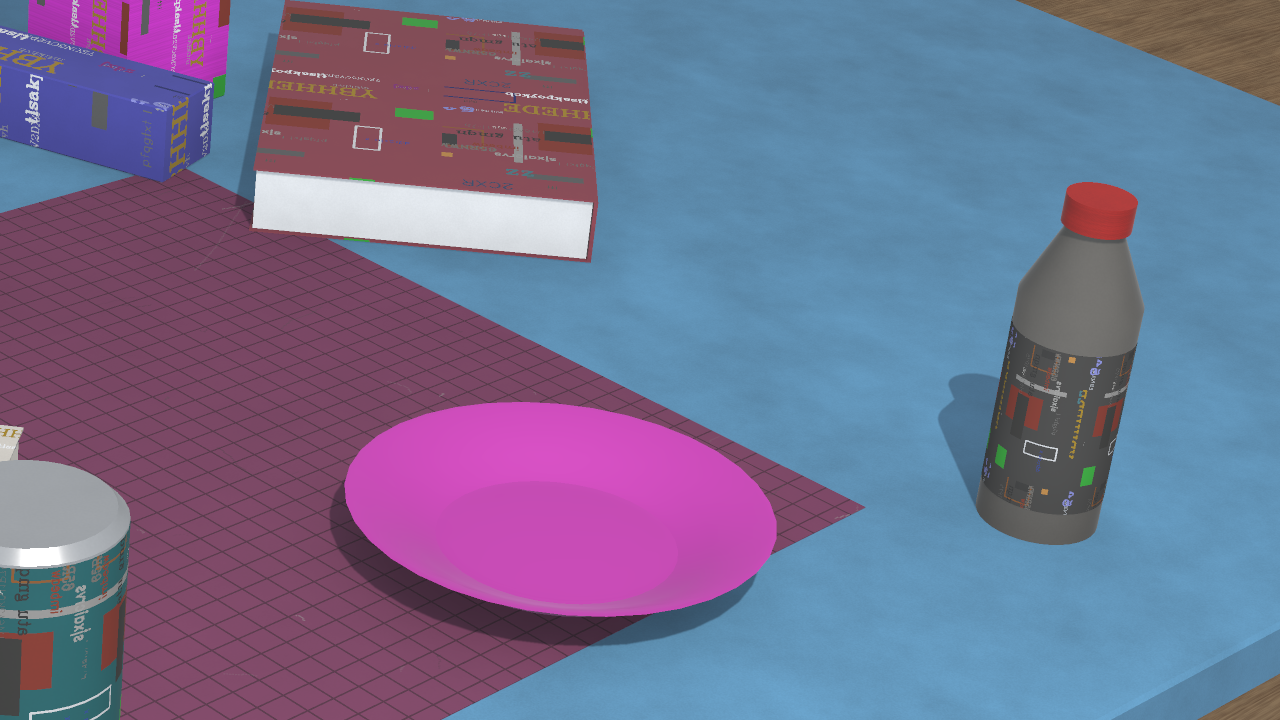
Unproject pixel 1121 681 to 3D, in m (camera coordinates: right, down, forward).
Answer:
(0.191, 0.128, 1.166)

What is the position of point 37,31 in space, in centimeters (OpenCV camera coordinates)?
(-32.1, -17.5, 156.2)

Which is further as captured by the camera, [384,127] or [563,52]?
[563,52]

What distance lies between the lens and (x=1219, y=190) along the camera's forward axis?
1665 millimetres

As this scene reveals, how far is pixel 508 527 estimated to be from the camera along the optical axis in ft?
3.963

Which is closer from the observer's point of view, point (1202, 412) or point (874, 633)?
point (874, 633)

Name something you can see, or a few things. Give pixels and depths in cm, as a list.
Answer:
- book (428, 133): 150.5 cm

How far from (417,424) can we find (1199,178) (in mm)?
615

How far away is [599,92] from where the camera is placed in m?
1.684

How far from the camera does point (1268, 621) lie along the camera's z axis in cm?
122.4

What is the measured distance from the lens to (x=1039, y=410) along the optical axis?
1.236 metres

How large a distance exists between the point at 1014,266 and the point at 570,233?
0.240 meters

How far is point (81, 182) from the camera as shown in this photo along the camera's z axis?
148.0cm

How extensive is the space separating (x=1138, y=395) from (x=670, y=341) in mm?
226

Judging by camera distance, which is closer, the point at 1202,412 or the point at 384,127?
the point at 1202,412

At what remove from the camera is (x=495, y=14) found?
1.782 meters

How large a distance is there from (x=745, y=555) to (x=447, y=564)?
0.393 feet

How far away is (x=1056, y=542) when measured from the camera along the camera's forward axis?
49.64 inches
